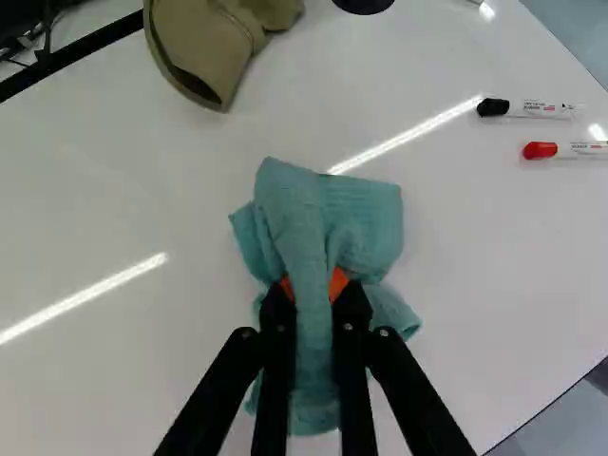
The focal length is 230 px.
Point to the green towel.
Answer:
(328, 223)

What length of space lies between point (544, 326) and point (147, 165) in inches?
17.33

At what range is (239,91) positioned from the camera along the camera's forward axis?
0.267 meters

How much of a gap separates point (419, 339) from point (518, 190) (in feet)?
0.628

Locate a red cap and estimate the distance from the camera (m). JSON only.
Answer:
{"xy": [541, 150], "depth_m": 0.235}

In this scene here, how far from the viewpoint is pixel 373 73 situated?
27.0 cm

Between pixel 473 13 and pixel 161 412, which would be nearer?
pixel 161 412

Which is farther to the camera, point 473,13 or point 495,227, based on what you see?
point 473,13

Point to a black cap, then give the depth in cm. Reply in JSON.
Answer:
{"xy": [493, 107], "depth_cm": 24.7}

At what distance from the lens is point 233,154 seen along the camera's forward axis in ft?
0.823

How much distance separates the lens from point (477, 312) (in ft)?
0.707

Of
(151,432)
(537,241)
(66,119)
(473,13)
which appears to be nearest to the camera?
(151,432)

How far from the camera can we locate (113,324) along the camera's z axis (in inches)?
8.49

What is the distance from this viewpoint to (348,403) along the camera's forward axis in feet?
0.296

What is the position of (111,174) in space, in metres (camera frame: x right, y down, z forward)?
(-0.223, -0.069, 0.248)

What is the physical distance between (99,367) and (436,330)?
0.320 m

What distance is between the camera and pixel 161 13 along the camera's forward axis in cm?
27.5

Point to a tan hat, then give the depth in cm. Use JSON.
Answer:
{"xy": [204, 43], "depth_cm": 23.9}

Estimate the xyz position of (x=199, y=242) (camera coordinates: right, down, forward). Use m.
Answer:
(-0.115, 0.007, 0.232)

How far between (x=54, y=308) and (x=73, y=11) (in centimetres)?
40.1

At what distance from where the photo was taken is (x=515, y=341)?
0.687ft
